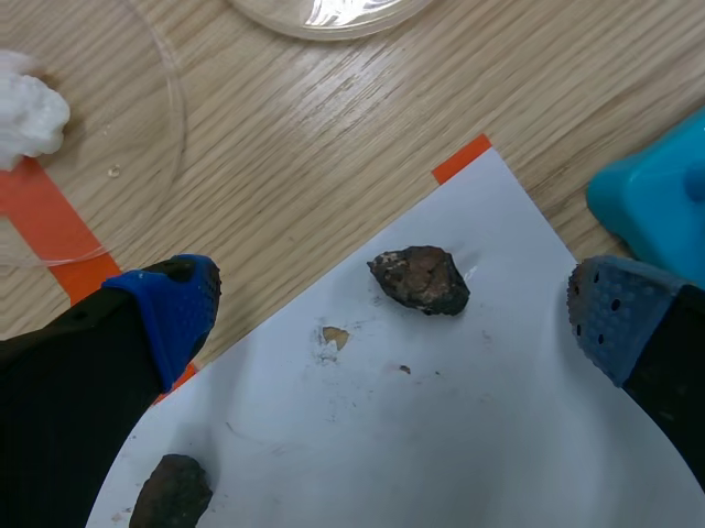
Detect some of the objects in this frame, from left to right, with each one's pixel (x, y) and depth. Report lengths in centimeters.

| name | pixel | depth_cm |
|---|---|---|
| white cotton ball | [33, 117] | 12.6 |
| orange tape strip | [38, 209] | 14.0 |
| clear petri dish | [118, 161] | 13.7 |
| dark brown rock | [177, 493] | 12.9 |
| blue plastic object | [179, 303] | 9.3 |
| white paper sheet | [348, 406] | 13.6 |
| dark brown rock | [425, 279] | 11.2 |
| orange tape strip | [445, 172] | 13.0 |
| blue plastic object | [616, 305] | 9.2 |
| blue plastic object | [653, 198] | 11.2 |

